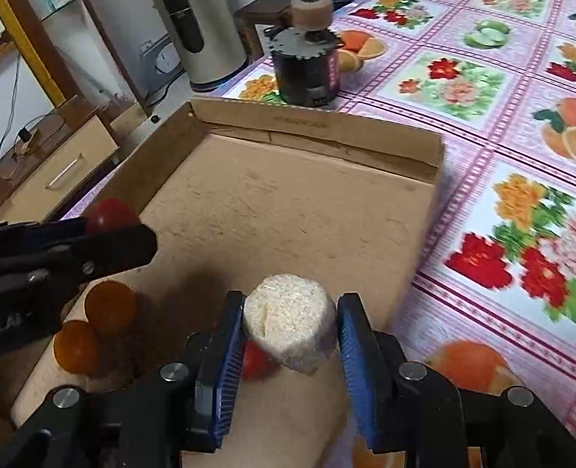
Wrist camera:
**Question:** The surface at (165, 232) or the surface at (553, 15), which one's closer?
**Answer:** From the camera's viewpoint, the closer of the surface at (553, 15) and the surface at (165, 232) is the surface at (165, 232).

**Question:** From where the camera sits, does the surface at (25, 17) lie nearer than the surface at (551, 185)?
**Answer:** No

**Question:** How far do you reckon the surface at (25, 17) is from the surface at (551, 185)?
**Answer:** Measured point to point, the surface at (25, 17) and the surface at (551, 185) are 201.8 centimetres apart.

**Question:** In this picture, how far from the camera is the surface at (346, 456)?
**Answer:** The distance from the camera to the surface at (346, 456) is 14.7 centimetres.

**Question:** What's the range from the camera to the surface at (243, 382)?
**Answer:** The surface at (243, 382) appears at a camera distance of 17.6 centimetres.

**Question:** Estimate how far from the lens the surface at (346, 252) is.
**Answer:** The surface at (346, 252) sits 20.8 centimetres from the camera.

**Question:** Measure the surface at (243, 382) to the surface at (346, 252), straight line.
**Answer:** A straight line from the surface at (243, 382) to the surface at (346, 252) would be 9.2 centimetres long.

